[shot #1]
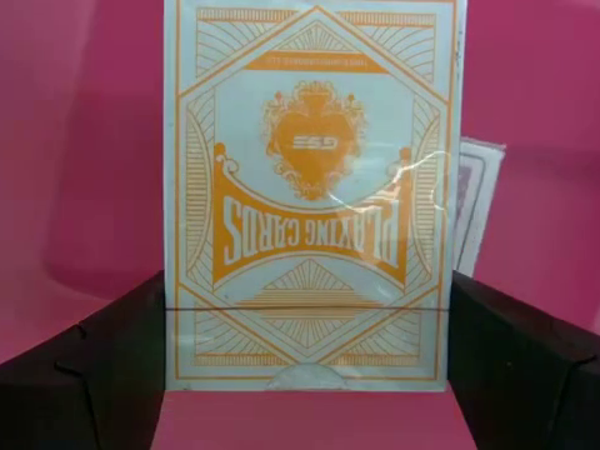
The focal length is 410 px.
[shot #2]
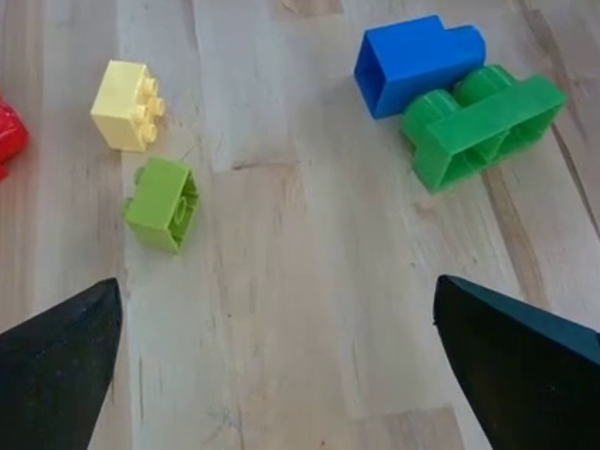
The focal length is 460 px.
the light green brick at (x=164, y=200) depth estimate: 19.1cm
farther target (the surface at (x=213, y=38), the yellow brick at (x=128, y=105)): the surface at (x=213, y=38)
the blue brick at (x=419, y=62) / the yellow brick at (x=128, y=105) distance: 13.8cm
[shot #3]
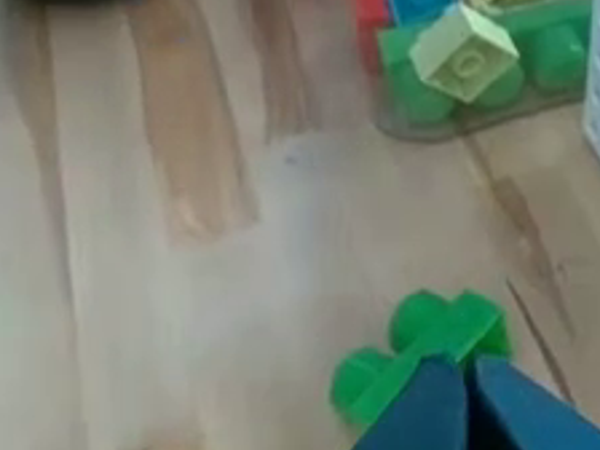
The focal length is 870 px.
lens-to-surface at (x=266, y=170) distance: 41.4cm
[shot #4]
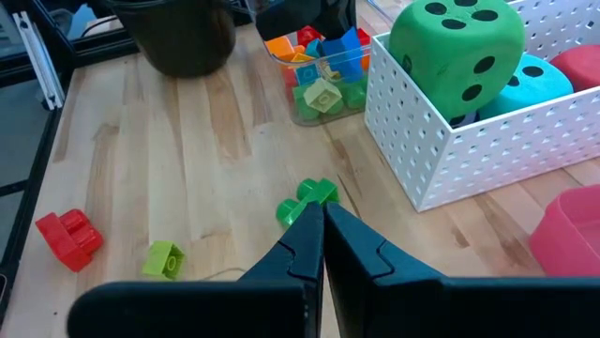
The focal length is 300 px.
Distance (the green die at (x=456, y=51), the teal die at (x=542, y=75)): 14.4cm
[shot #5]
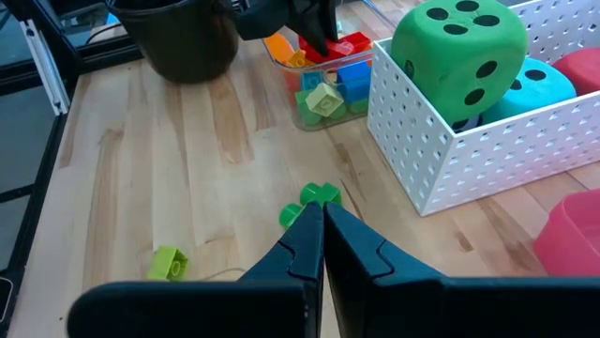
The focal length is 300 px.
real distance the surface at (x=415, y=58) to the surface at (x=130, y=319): 26.6cm
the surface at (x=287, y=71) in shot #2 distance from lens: 25.7cm
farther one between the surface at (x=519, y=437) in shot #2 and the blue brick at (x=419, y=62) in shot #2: the blue brick at (x=419, y=62) in shot #2
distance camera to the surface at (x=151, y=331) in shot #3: 36.8cm
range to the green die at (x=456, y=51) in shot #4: 22.0cm
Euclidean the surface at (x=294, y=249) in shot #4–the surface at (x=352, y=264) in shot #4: 1.3cm
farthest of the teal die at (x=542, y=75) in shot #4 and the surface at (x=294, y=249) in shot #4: the teal die at (x=542, y=75) in shot #4
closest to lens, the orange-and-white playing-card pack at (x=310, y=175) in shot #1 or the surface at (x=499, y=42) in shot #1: the orange-and-white playing-card pack at (x=310, y=175) in shot #1
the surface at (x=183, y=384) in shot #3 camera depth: 34.8cm
